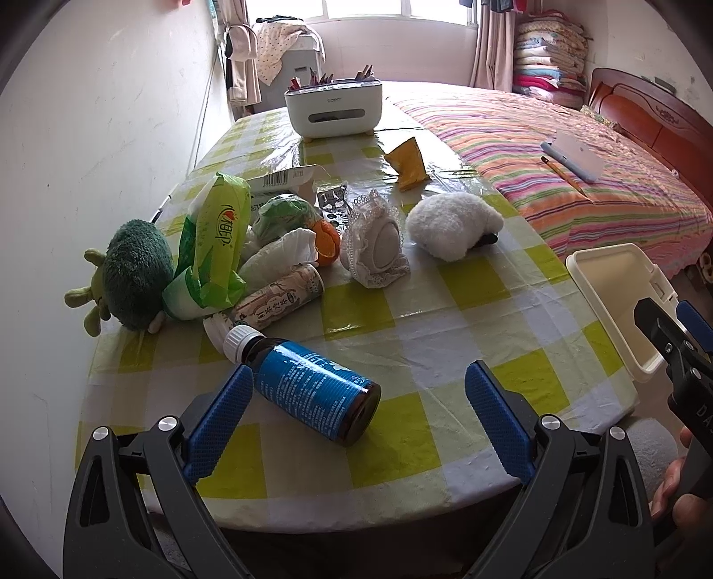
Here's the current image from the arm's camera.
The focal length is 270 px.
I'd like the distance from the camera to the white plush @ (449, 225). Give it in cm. 22.9
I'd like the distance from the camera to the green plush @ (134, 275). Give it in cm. 18.0
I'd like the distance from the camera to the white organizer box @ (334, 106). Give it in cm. 45.5
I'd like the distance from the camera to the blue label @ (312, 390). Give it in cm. 14.2
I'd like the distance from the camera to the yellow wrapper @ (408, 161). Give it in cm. 34.8
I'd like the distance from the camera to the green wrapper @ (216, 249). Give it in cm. 19.2
